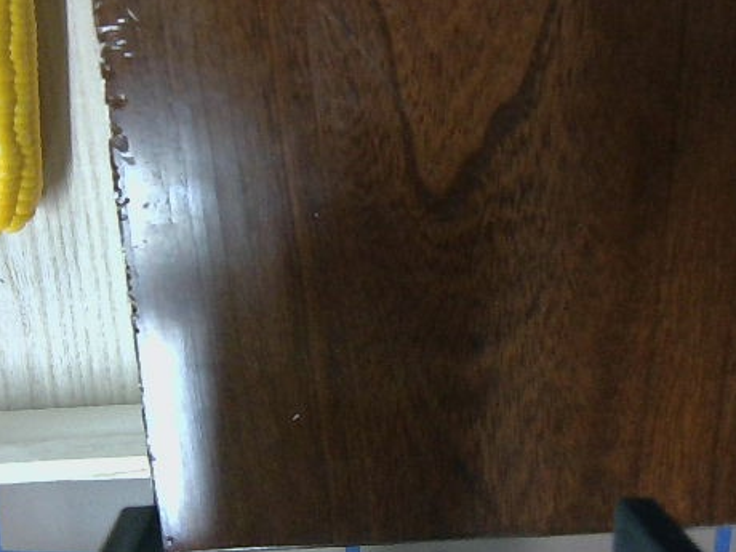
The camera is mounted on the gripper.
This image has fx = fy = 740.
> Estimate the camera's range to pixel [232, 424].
Pixel [232, 424] appears at a camera distance of 24.4cm.
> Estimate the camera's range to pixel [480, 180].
Pixel [480, 180] appears at a camera distance of 22.8cm.
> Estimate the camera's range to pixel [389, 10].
Pixel [389, 10] appears at a camera distance of 21.3cm.
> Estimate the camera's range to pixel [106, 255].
Pixel [106, 255] appears at a camera distance of 32.1cm.
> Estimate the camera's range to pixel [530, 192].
Pixel [530, 192] appears at a camera distance of 23.0cm.
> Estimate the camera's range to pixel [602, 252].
Pixel [602, 252] appears at a camera distance of 23.7cm.
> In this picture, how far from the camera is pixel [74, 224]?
Pixel [74, 224] appears at a camera distance of 31.8cm.
